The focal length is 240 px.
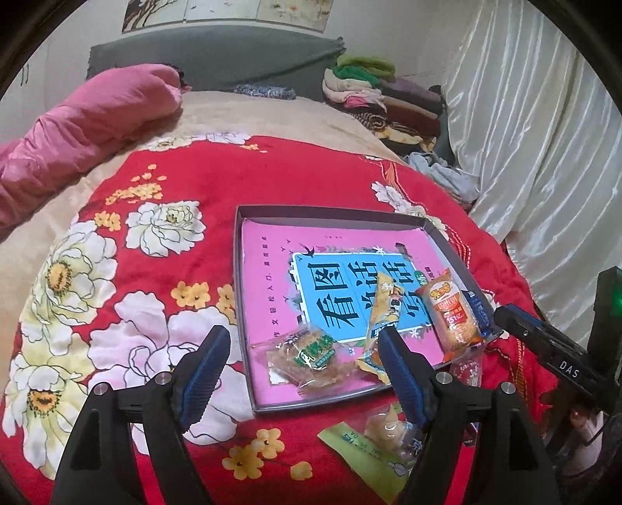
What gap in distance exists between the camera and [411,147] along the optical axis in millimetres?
1482

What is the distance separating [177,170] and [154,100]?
37.5cm

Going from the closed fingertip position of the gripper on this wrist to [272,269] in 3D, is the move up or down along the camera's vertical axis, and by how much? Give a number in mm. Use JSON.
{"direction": "up", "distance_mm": 30}

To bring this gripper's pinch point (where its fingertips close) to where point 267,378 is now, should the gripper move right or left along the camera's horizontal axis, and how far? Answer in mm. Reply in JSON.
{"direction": "left", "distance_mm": 30}

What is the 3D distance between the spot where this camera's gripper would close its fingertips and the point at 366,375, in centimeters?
9.1

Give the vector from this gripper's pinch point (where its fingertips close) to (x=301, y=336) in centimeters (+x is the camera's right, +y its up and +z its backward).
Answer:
(-0.4, -1.9, -4.6)

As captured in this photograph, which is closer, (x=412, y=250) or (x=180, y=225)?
(x=180, y=225)

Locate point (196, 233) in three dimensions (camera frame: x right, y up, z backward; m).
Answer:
(-0.127, 0.038, -0.255)

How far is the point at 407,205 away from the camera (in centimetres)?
46.6

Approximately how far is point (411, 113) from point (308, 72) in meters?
0.860

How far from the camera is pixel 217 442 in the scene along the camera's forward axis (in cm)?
12.0

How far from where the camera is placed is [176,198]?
294 millimetres

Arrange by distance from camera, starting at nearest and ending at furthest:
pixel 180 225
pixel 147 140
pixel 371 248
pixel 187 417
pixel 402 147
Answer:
pixel 187 417 → pixel 180 225 → pixel 371 248 → pixel 147 140 → pixel 402 147

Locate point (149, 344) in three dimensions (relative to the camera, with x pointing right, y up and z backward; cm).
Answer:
(-13.7, -6.9, -16.9)

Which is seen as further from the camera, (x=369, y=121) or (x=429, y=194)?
(x=369, y=121)

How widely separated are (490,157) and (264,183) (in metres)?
1.621

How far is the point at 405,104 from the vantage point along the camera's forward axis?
136.3 centimetres

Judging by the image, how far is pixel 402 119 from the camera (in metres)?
1.418

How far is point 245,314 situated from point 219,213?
155 millimetres

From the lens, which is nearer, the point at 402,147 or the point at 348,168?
the point at 348,168

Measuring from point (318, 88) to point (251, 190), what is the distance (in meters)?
1.779

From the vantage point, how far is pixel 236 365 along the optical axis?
17.7cm

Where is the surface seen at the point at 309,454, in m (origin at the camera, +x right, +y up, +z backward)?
(0.002, -0.136, -0.134)

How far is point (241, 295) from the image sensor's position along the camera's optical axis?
0.694ft

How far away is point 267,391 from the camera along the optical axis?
165 millimetres

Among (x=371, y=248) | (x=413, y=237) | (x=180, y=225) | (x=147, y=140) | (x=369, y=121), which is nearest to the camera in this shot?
(x=180, y=225)

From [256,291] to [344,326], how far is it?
3.58 inches
